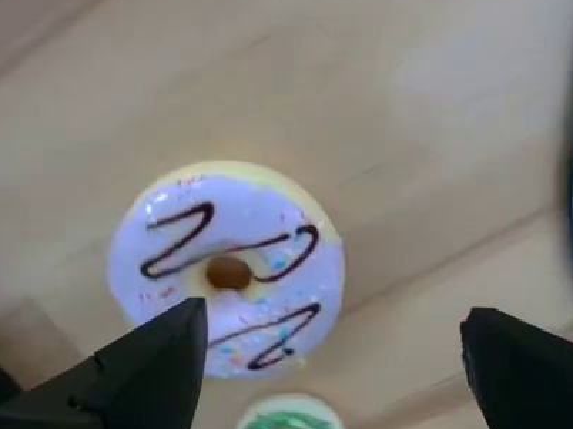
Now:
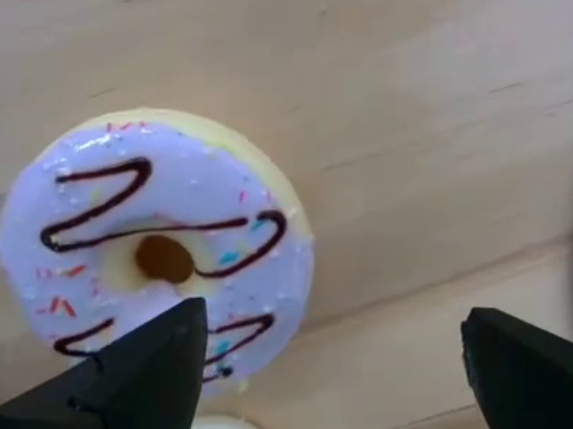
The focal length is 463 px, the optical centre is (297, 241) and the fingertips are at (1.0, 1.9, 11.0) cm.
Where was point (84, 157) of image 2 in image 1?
[164, 207]
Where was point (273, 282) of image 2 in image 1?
[315, 278]
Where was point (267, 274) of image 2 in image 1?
[309, 273]
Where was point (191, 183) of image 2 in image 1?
[244, 214]
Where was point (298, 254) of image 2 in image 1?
[331, 254]
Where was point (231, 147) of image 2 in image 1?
[269, 182]
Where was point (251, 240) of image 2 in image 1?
[294, 249]
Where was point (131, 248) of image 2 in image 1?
[203, 269]
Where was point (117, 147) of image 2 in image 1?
[187, 196]
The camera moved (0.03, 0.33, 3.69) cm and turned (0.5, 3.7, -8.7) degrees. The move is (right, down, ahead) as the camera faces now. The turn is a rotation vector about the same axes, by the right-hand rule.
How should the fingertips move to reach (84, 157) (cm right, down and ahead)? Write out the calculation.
Same point in image 1: (164, 207)
Lens distortion: small
With the camera's turn undone = (164, 207) rotated by (-0.5, -3.7, 8.7) degrees = (138, 188)
Parallax in x = 138 - 84 = 54 px
Pixels from centre = 138 - 297 = -159 px
Depth = (focal length · move right - pixels from centre · move ahead) / parallax = (463 · 0.03 - (-159) · 3.69) / 54 = (13.89 - (-586.71)) / 54 = 600.6 / 54 = 11.1 cm
Right of the camera = (x - centre x) · depth / focal length = (84 - 297) · 11.1 / 463 = -5.1 cm
Down from the camera = (y - centre y) · depth / focal length = (157 - 241) · 11.1 / 463 = -2.0 cm
Offset = (right, down, depth) - fingertips = (-5.1, -2.0, 11.1) - (1.0, 1.9, 11.0) = (-6.1, -3.9, 0.1) cm
Between the fingers? no
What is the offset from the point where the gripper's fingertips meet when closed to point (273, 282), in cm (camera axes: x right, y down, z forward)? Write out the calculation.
Same point in image 1: (315, 278)
Lens distortion: small
With the camera's turn undone = (315, 278) rotated by (-0.5, -3.7, 8.7) degrees = (279, 282)
Parallax in x = 279 - 273 = 6 px, too small to triangulate
Estimated depth ≈ 12.0 cm
Right of the camera = (x - centre x) · depth / focal length = (273 - 297) · 12.0 / 463 = -0.6 cm
Down from the camera = (y - centre y) · depth / focal length = (282 - 241) · 12.0 / 463 = 1.1 cm
Offset = (right, down, depth) - fingertips = (-0.6, 1.1, 12.0) - (1.0, 1.9, 11.0) = (-1.6, -0.8, 1.0) cm
Between the fingers? maybe
